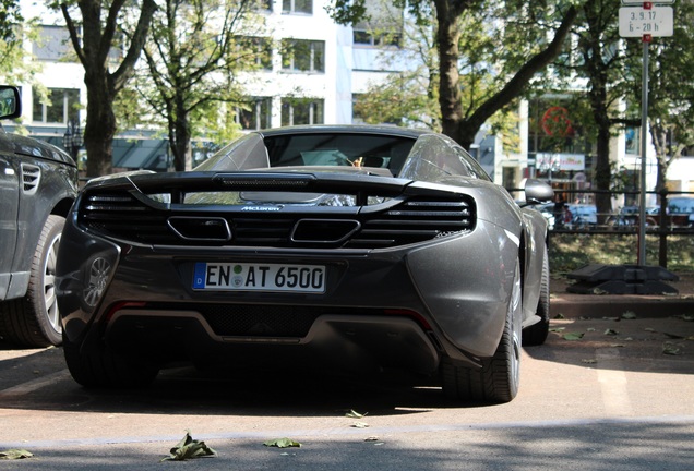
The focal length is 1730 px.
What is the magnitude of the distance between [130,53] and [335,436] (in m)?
24.2

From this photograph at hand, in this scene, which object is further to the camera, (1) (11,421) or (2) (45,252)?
(2) (45,252)

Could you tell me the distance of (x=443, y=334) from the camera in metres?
7.25

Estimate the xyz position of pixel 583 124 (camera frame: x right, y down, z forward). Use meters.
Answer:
(7.64, -3.58, 55.95)

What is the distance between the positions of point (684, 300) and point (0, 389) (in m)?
8.24

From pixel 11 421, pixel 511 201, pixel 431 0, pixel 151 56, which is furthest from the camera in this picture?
pixel 151 56

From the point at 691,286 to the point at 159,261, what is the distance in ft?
41.9

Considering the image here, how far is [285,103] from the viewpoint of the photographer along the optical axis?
64.3 meters

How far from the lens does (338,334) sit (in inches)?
287

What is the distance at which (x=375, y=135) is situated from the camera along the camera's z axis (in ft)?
30.3

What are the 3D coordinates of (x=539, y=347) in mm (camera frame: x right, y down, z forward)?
(1339, 778, 12025)

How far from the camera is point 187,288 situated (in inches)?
285

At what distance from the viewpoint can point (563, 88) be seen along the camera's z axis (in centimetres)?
5455

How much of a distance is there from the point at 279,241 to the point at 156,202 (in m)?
0.59

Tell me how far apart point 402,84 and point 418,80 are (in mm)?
849

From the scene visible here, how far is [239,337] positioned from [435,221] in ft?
3.19

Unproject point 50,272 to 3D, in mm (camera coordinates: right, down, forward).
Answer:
(-1956, 241, 11418)

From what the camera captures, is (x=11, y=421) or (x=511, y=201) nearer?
(x=11, y=421)

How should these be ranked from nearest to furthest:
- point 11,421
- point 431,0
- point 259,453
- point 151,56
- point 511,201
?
point 259,453 < point 11,421 < point 511,201 < point 431,0 < point 151,56

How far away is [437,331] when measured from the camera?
7235mm

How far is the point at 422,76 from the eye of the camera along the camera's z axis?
70251 mm

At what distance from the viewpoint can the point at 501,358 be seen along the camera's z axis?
25.5 ft

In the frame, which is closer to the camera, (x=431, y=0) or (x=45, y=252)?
(x=45, y=252)
